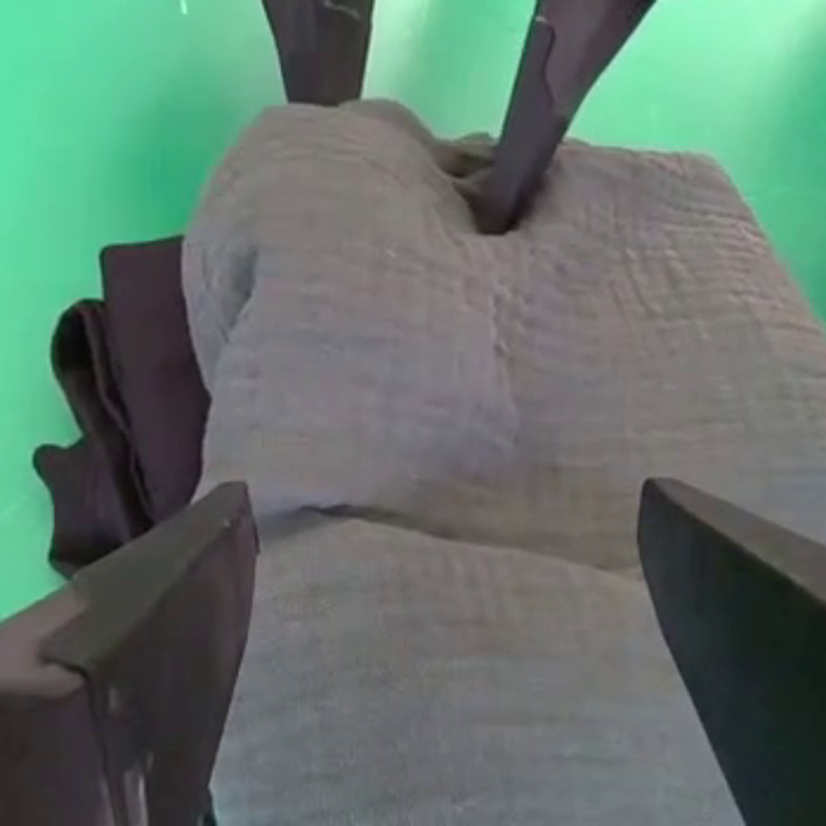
hand lateral shift for the black garment near (130, 402) ... Left: 3 inches
the black garment near (130, 402) distance along gripper axis ... 3 inches
